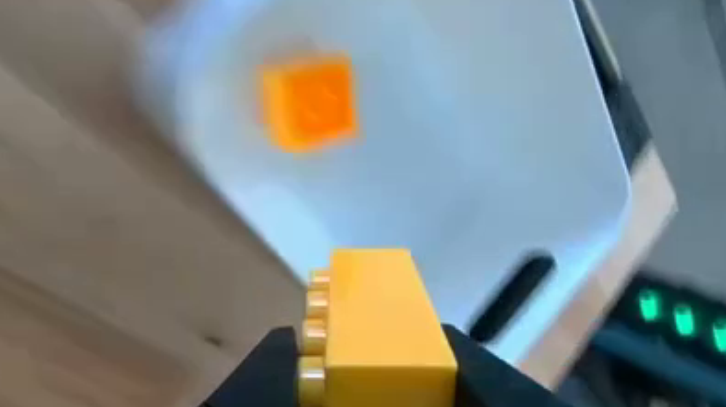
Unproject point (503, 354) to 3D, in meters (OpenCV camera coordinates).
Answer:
(0.063, 0.069, 0.274)

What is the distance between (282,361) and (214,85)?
177 millimetres

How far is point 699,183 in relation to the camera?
2306 mm

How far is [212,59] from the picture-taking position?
23.9 cm

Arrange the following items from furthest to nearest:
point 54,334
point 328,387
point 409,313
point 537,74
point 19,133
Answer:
point 537,74
point 54,334
point 19,133
point 409,313
point 328,387

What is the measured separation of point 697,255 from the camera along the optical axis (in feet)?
8.001

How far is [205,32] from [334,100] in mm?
57

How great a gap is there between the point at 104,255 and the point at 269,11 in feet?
0.393

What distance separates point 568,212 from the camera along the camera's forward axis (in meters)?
0.301

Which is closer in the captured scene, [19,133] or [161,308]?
[19,133]

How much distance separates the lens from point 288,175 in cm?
27.4

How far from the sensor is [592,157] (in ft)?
0.943

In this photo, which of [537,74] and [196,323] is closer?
[196,323]

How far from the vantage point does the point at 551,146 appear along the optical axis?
11.79 inches

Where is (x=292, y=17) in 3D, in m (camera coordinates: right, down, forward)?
(-0.030, -0.077, 0.254)

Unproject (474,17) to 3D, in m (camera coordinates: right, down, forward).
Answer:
(0.054, -0.091, 0.309)

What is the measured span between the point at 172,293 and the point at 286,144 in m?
0.082

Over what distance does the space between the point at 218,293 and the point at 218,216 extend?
0.037 meters

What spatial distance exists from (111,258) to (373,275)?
150 mm

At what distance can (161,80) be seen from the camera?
9.00 inches

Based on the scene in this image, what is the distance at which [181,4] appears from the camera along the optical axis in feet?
0.742

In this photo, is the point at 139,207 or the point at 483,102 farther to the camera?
the point at 483,102

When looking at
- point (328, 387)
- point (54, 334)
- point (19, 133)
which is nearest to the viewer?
point (328, 387)
